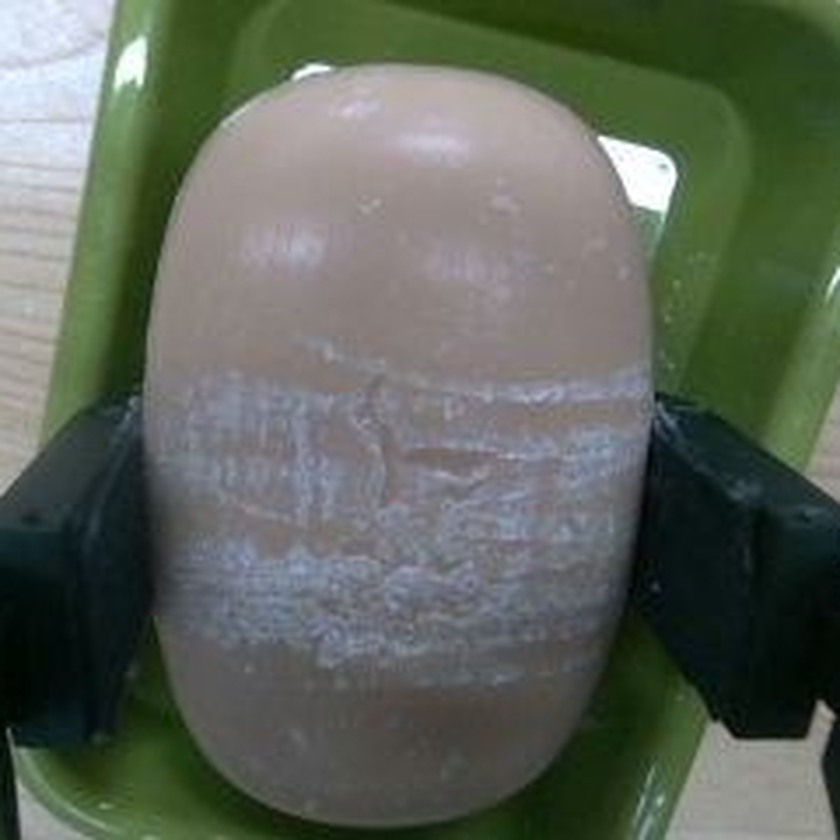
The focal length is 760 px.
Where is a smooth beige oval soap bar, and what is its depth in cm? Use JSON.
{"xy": [400, 337], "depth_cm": 6.8}
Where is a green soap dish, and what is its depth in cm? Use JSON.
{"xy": [747, 96], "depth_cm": 9.9}
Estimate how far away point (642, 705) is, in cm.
9.1
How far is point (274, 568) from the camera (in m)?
0.07
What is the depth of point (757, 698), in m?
0.07
